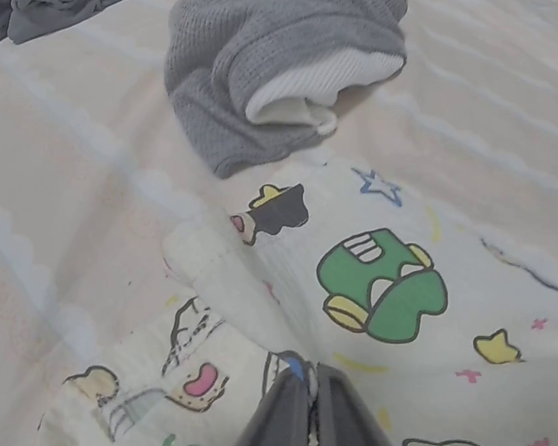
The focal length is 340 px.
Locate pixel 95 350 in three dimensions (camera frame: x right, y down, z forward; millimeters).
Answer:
(-77, 54, 129)

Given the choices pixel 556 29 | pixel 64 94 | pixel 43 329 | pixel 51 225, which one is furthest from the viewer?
pixel 556 29

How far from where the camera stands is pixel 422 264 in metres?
0.12

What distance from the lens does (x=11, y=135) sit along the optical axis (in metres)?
0.19

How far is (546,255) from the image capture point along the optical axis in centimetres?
15.1

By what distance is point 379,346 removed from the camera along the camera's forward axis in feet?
0.35

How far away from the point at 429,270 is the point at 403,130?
0.12 meters

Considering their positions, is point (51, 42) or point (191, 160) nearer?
point (191, 160)

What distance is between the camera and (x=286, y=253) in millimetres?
124

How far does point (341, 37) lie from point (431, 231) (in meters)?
0.12

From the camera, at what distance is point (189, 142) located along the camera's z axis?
0.632 ft

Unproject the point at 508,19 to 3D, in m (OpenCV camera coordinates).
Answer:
(0.299, -0.266, 0.332)

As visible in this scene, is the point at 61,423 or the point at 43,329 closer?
the point at 61,423

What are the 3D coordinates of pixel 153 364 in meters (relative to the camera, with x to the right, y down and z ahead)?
(-0.048, 0.054, 0.120)

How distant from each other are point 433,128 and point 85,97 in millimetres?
243

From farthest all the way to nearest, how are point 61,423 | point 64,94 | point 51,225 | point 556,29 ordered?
1. point 556,29
2. point 64,94
3. point 51,225
4. point 61,423

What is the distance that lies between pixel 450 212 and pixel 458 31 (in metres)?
0.26

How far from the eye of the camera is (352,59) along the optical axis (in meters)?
0.18

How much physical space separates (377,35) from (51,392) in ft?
0.88

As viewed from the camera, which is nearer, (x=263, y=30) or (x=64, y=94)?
(x=263, y=30)

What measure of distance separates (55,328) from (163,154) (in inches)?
4.21

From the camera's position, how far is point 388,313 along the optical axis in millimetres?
110

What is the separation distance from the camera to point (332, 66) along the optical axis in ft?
0.56
